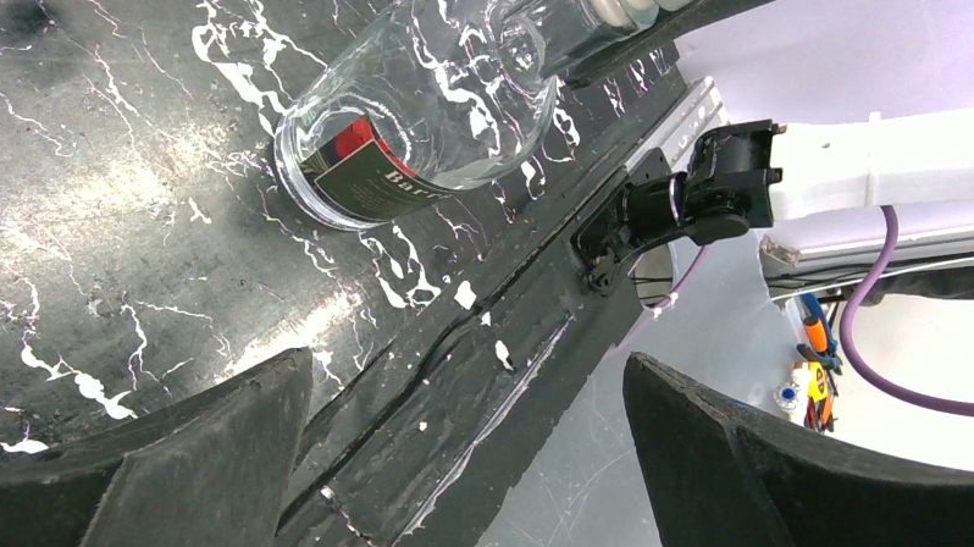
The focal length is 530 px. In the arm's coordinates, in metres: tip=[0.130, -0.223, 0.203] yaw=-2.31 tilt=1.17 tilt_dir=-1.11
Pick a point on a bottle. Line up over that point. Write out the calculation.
Bottle: at (420, 116)
Where the gripper would land: (245, 370)
Gap right in the image ≈ 0.023 m
Gap up in the image ≈ 0.106 m
Image right, in the arm's axes = (cos(yaw), sin(yaw)) = (cos(-2.31), sin(-2.31)) = (-0.674, -0.739)
Image up, in the arm's axes = (-sin(yaw), cos(yaw)) = (0.739, -0.674)
Move = gap right · image right + gap up · image up = 0.023 · (-0.674, -0.739) + 0.106 · (0.739, -0.674) = (0.063, -0.088) m
Goal = tip + move = (0.130, -0.223) + (0.063, -0.088) = (0.193, -0.311) m
Length of the move = √(0.063² + (-0.088)²) = 0.108 m
Lined up to begin with (within 0.02 m)? 0.108 ≥ 0.02, so no
